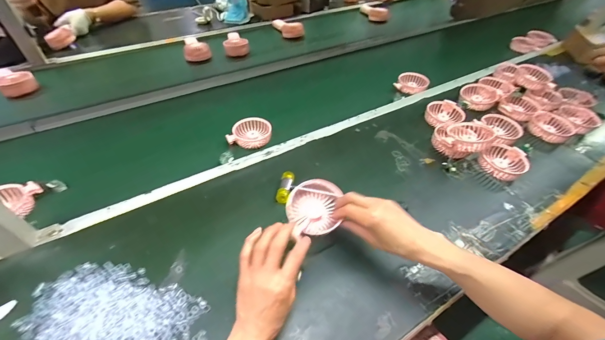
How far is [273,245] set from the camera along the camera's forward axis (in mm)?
346

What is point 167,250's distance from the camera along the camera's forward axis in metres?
0.440

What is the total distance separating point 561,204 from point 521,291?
1.028ft

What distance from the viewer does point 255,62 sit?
3.382ft

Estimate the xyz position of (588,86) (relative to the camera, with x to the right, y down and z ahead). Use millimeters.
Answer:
(902, -264, 872)

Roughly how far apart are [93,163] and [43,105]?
275 millimetres

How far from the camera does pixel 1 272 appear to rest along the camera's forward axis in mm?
414

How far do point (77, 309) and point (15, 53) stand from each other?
3.115 ft

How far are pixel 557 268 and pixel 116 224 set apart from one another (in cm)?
135.3

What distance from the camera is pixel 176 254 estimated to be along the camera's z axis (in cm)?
43.7

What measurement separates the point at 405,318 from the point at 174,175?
675mm

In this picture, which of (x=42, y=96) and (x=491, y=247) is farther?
(x=42, y=96)

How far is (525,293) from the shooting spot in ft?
1.139

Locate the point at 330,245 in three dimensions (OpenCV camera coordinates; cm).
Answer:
(4.6, 12.4, 45.4)

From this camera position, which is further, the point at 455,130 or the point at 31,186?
the point at 455,130

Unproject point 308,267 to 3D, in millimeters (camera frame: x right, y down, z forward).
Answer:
(9, 152, 429)

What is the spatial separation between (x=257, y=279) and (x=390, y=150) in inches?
16.82

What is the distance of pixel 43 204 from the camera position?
635 mm

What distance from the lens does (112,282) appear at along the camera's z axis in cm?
40.1

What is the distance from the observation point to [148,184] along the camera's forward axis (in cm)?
76.2

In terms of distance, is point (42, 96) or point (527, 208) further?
point (42, 96)

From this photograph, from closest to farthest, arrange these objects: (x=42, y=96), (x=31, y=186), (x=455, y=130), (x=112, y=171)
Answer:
(x=31, y=186), (x=455, y=130), (x=112, y=171), (x=42, y=96)

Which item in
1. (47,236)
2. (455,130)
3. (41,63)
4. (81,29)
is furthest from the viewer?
(81,29)
